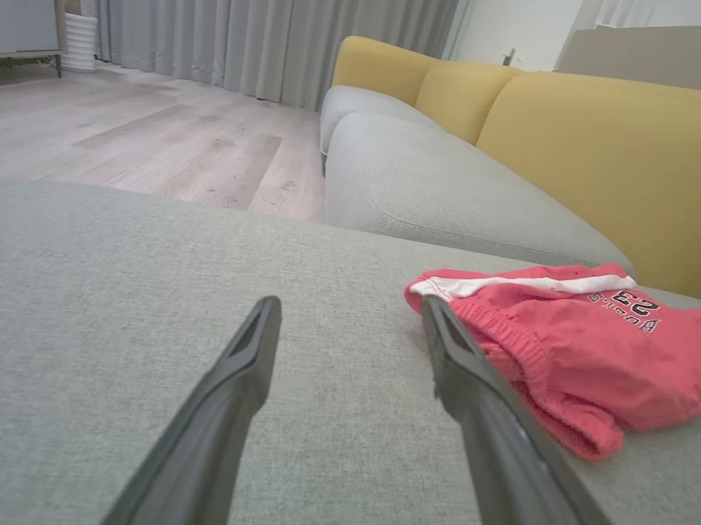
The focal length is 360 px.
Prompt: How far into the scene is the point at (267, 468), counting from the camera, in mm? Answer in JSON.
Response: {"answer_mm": 143}

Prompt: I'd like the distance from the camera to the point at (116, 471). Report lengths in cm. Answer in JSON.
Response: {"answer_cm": 12.9}

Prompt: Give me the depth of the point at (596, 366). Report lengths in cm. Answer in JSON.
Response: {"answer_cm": 18.6}

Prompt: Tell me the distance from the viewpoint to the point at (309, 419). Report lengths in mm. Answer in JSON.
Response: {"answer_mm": 165}

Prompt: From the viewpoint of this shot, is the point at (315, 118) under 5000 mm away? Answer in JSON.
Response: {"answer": true}

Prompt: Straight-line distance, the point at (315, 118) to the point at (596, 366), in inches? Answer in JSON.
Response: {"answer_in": 123.4}

